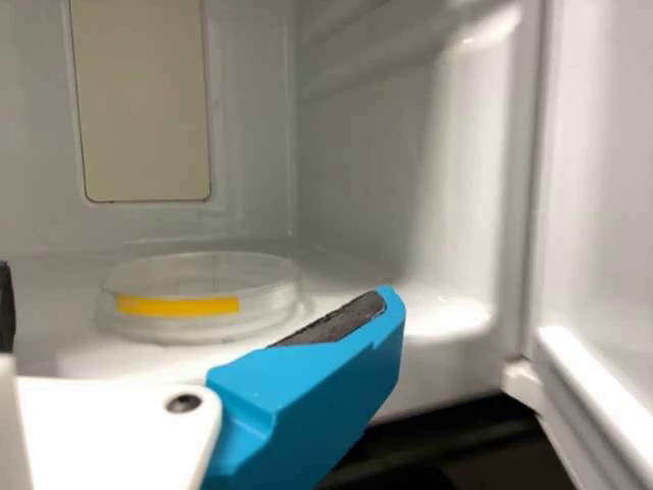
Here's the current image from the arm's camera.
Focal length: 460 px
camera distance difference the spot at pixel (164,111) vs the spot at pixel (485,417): 18.2 cm
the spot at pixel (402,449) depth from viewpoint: 18.8 cm
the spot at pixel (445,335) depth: 19.7 cm
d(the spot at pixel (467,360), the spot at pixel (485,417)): 2.8 cm
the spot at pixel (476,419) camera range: 20.4 cm
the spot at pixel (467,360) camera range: 20.1 cm
